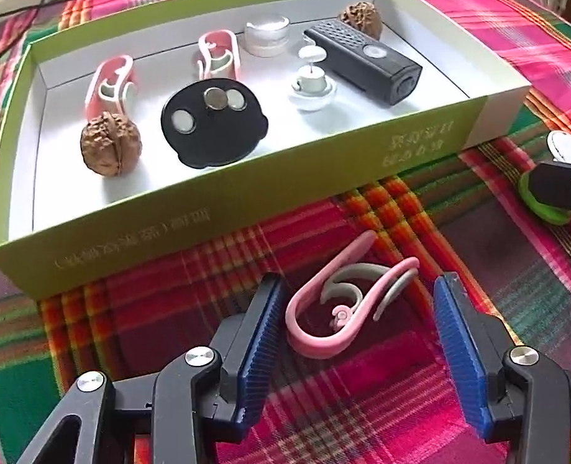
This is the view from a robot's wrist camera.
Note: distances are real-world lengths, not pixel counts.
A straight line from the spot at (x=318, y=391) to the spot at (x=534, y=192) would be 11.4 cm long.
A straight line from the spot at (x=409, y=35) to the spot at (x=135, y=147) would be 18.5 cm long.
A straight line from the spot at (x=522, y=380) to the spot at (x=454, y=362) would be 2.4 cm long.
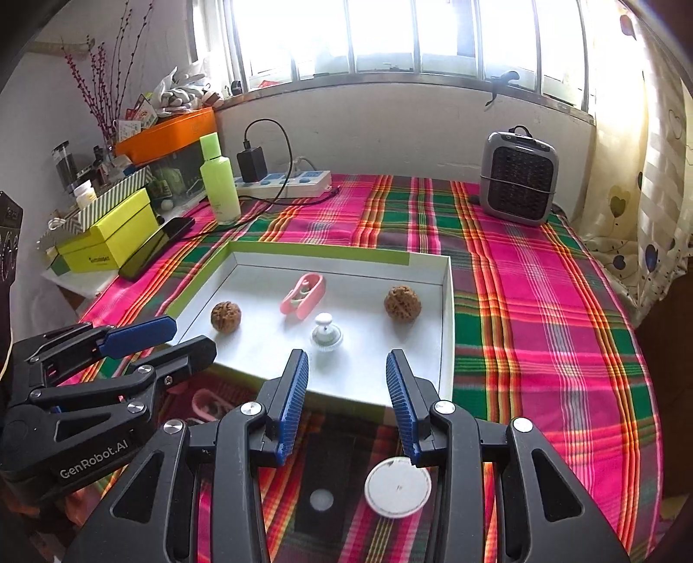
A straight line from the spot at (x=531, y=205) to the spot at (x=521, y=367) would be 25.8 cm long.
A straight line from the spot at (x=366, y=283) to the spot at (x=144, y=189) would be 48.5 cm long.
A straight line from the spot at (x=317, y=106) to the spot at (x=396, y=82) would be 18.7 cm long.
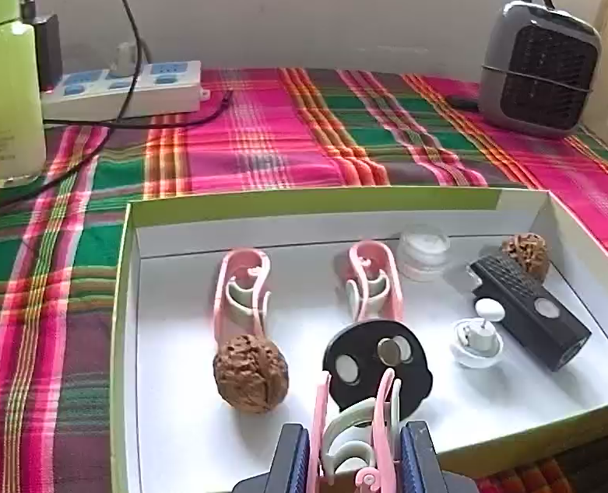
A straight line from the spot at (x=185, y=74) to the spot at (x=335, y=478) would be 37.9 cm long.
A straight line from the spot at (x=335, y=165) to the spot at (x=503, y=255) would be 13.8 cm long.
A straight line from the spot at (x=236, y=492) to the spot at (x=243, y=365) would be 7.5 cm long.
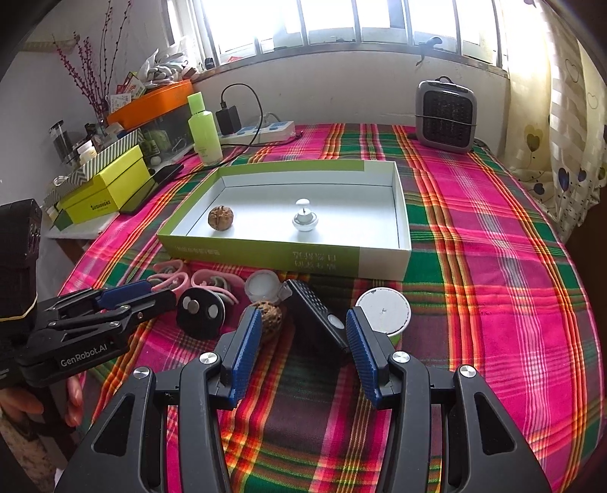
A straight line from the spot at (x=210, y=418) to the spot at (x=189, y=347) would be 12.9 cm long.
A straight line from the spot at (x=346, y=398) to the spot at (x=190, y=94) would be 77.2 cm long.
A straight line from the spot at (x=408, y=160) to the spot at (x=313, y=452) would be 38.4 cm long.
